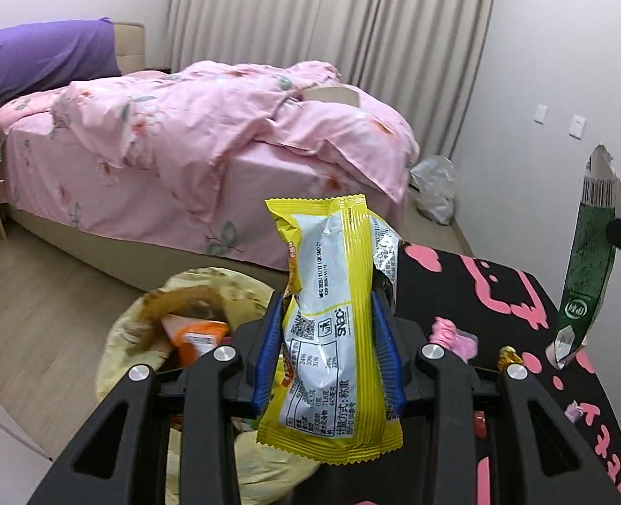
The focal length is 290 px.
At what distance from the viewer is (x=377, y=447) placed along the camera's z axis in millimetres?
97

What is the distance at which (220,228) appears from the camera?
0.659 meters

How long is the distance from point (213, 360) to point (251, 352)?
0.013 meters

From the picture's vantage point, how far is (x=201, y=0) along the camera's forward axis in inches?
64.39

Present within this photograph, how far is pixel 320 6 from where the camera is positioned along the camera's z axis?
5.340 ft

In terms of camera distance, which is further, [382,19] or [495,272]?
[382,19]

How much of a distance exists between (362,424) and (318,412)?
0.059 feet

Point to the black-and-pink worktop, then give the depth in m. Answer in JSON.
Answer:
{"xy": [507, 287], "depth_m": 0.494}

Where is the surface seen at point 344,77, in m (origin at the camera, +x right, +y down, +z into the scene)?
(0.254, -1.343, 1.915)

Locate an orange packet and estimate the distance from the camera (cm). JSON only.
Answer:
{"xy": [197, 339], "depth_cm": 24.7}

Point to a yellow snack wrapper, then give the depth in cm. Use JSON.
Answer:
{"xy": [329, 330], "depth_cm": 10.9}

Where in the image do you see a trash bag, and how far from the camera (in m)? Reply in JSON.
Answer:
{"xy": [141, 334], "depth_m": 0.277}

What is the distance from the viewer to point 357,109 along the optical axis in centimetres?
55.9

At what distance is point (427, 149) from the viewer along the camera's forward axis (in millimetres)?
2134

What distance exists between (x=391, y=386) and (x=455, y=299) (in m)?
0.411

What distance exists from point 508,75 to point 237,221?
180.5 centimetres

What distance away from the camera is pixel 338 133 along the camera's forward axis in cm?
52.8

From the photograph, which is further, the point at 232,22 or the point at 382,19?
the point at 232,22

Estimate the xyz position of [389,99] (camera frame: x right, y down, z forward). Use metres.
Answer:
(0.612, -1.190, 1.964)

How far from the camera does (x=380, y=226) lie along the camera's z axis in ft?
0.449

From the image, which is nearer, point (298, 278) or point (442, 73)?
point (298, 278)

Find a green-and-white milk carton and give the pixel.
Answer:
[591, 254]
